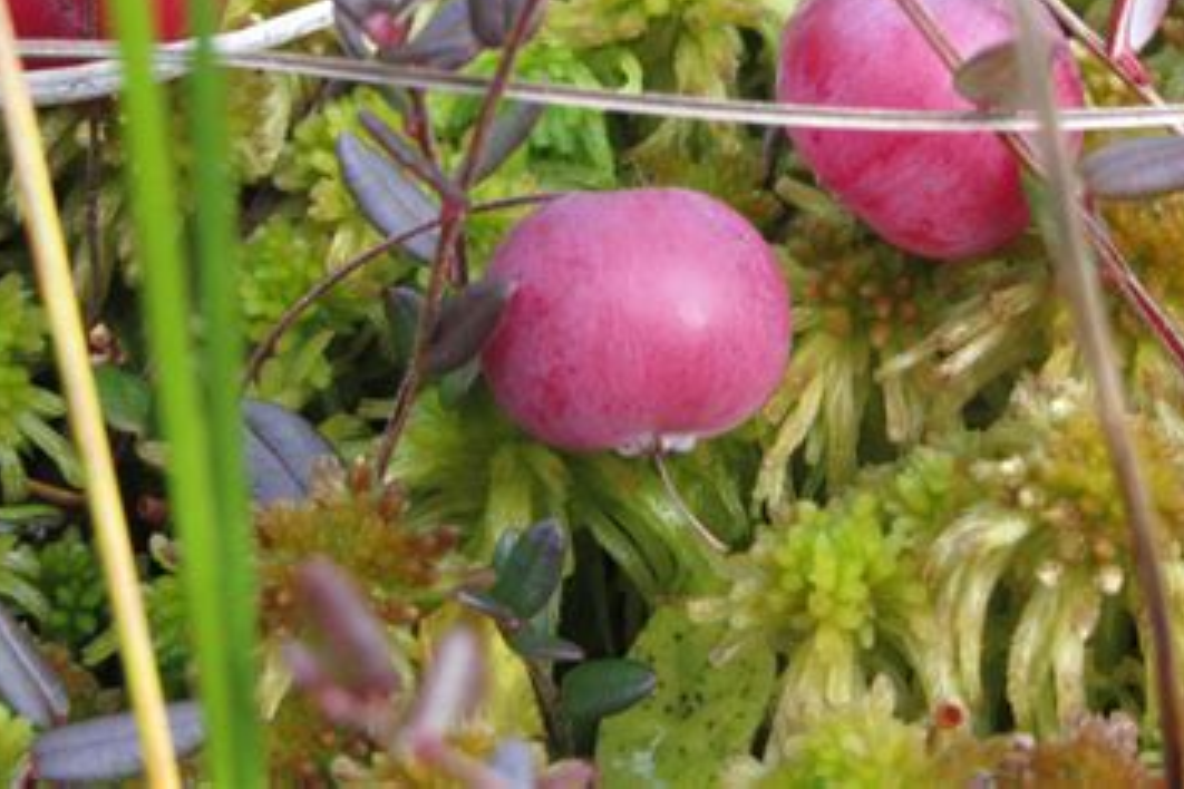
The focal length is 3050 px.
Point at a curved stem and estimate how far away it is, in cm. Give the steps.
Position in the image: (352, 269)
Edges: (245, 366), (546, 192)
Size in pixels = sqrt((546 - 245)**2 + (366 - 192)**2) = 348 px
True size ~ 1.4 cm
Depth = focal length * true size / size in pixels = 3050 * 1.4 / 348 = 12.3 cm
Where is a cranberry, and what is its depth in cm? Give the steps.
Position in the image: (637, 322)
Edges: (486, 346), (787, 299)
Size in pixels = sqrt((787 - 486)**2 + (346 - 299)**2) = 305 px
True size ~ 1.2 cm
Depth = focal length * true size / size in pixels = 3050 * 1.2 / 305 = 12.0 cm
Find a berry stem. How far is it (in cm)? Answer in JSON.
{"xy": [463, 182], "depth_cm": 11.5}
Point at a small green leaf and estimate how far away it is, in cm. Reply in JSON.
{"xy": [530, 570], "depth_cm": 11.9}
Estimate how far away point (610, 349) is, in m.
0.120
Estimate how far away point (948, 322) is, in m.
0.130
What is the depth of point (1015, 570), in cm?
12.6
